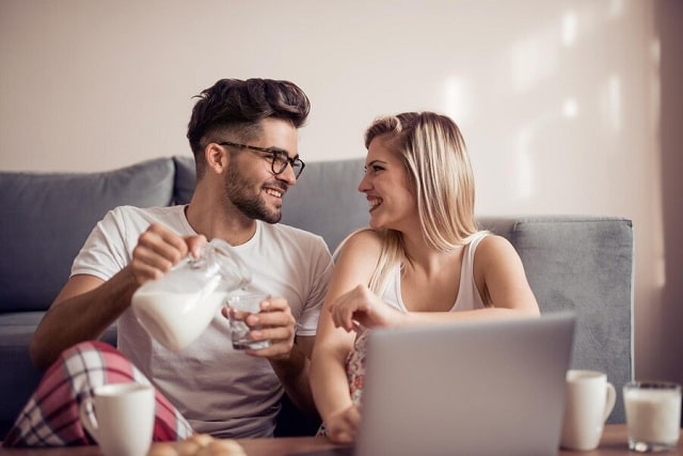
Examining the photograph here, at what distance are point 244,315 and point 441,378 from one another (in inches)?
18.1

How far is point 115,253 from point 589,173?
6.44ft

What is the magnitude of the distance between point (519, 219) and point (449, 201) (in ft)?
1.14

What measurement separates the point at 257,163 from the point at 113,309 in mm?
577

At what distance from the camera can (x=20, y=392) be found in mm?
2100

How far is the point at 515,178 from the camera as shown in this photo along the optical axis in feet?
10.2

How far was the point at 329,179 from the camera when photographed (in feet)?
8.41

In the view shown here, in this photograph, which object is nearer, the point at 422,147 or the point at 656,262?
the point at 422,147

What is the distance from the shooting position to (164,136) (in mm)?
3006

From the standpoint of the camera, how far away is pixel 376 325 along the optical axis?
138 centimetres

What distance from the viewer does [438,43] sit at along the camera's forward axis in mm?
3086

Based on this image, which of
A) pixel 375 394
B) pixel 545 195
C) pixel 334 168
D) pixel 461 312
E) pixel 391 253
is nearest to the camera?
pixel 375 394

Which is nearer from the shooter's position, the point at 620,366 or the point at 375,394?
the point at 375,394

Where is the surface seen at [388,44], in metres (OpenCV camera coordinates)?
(0.17, -0.67, 3.07)

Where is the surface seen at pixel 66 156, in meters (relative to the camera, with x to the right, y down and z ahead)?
(-0.99, -0.26, 3.01)

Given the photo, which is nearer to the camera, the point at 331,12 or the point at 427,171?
the point at 427,171

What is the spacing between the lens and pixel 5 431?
2.15m

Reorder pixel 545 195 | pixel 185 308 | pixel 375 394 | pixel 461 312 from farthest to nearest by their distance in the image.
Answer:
pixel 545 195, pixel 461 312, pixel 185 308, pixel 375 394

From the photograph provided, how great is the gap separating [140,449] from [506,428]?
443 mm

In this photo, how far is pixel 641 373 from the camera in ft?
10.2

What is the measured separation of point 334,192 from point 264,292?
73 centimetres

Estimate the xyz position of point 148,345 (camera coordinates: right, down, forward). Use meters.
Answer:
(-0.41, 0.25, 1.80)

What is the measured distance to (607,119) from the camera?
3.14 metres
